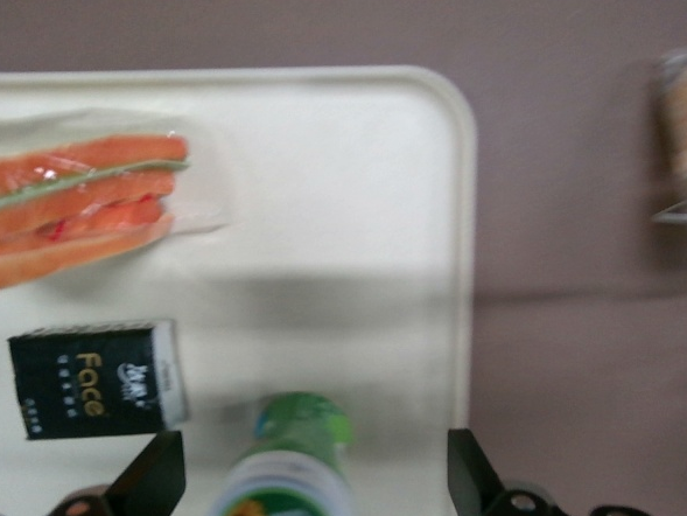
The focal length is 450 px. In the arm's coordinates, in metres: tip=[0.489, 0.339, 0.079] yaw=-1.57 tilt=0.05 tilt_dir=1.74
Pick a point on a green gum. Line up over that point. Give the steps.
Green gum: at (286, 495)
Going straight down, the gripper lands at: (337, 358)
Gap right in the picture ≈ -0.013 m
Gap up in the picture ≈ -0.024 m
Picture right, in the arm's axes = (cos(yaw), sin(yaw)) = (cos(-1.57), sin(-1.57)) = (0.001, -1.000)
Picture up, in the arm's axes = (-sin(yaw), cos(yaw)) = (1.000, 0.001)
Move = gap right × picture right + gap up × picture up = -0.013 × (0.001, -1.000) + (-0.024) × (1.000, 0.001) = (-0.024, 0.013) m
Goal = tip + move = (0.489, 0.339) + (-0.024, 0.013) = (0.465, 0.352) m
Length of the move = √((-0.024)² + 0.013²) = 0.027 m
Lined up before moving (within 0.02 m)? 0.027 ≥ 0.02, so no
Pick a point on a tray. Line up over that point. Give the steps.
Tray: at (321, 174)
Going straight down, the gripper lands at: (337, 358)
Gap right in the picture ≈ -0.006 m
Gap up in the picture ≈ 0.095 m
Picture right, in the arm's axes = (cos(yaw), sin(yaw)) = (cos(-1.57), sin(-1.57)) = (0.001, -1.000)
Picture up, in the arm's axes = (-sin(yaw), cos(yaw)) = (1.000, 0.001)
Move = gap right × picture right + gap up × picture up = -0.006 × (0.001, -1.000) + 0.095 × (1.000, 0.001) = (0.095, 0.006) m
Goal = tip + move = (0.489, 0.339) + (0.095, 0.006) = (0.584, 0.345) m
Length of the move = √(0.095² + 0.006²) = 0.095 m
Lined up before moving (within 0.02 m)? 0.095 ≥ 0.02, so no
